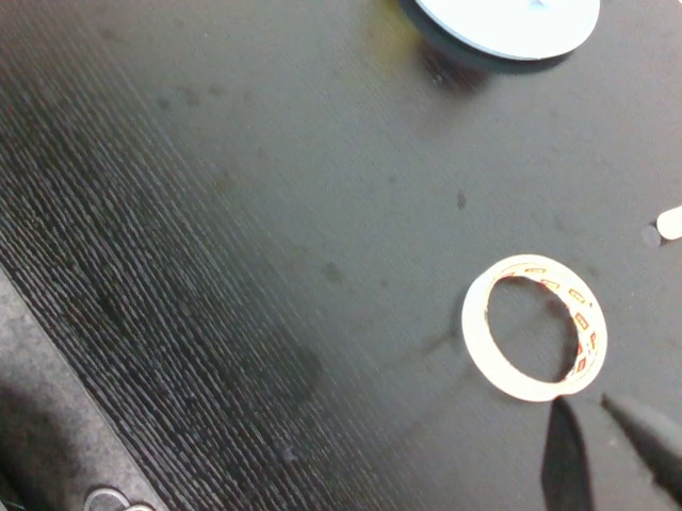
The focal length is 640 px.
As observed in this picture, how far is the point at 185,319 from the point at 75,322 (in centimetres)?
5.8

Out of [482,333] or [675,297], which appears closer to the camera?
[482,333]

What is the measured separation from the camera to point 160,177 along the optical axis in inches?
15.53

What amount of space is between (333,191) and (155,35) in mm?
156

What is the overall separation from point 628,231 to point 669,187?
0.064 metres

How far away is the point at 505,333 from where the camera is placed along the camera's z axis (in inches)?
16.74

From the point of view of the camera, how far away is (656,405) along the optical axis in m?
0.440

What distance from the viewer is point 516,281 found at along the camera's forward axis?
44.1cm

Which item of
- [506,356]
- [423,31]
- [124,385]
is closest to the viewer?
[124,385]

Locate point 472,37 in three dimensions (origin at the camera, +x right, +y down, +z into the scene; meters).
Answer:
(0.107, -0.172, 0.494)

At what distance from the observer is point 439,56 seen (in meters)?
0.492

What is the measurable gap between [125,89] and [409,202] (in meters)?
0.198

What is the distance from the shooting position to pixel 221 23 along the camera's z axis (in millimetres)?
446

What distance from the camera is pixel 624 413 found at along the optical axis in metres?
0.103

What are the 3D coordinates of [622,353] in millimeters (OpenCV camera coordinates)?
(200, 62, 447)

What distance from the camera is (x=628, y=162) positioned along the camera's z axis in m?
0.510

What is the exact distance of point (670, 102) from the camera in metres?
0.549

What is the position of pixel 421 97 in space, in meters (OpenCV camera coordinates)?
(0.065, -0.122, 0.474)

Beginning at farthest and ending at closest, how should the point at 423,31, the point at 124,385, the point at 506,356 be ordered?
the point at 423,31 > the point at 506,356 > the point at 124,385

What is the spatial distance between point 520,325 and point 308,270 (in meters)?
0.148

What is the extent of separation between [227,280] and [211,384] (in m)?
0.063

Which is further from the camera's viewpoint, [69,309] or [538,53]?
[538,53]

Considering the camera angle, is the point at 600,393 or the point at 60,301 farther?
the point at 600,393
